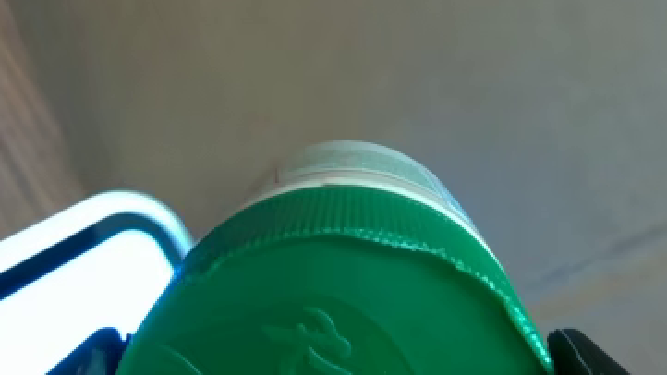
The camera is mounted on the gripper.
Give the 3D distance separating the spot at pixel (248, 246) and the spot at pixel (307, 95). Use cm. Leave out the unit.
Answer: 19.2
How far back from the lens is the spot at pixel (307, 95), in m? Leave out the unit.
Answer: 0.260
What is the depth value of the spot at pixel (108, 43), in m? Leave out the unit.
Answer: 0.307
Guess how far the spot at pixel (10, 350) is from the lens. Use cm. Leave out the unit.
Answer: 15.5
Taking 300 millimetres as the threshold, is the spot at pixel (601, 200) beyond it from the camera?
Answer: No.
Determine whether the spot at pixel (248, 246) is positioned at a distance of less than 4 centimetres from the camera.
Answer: No.
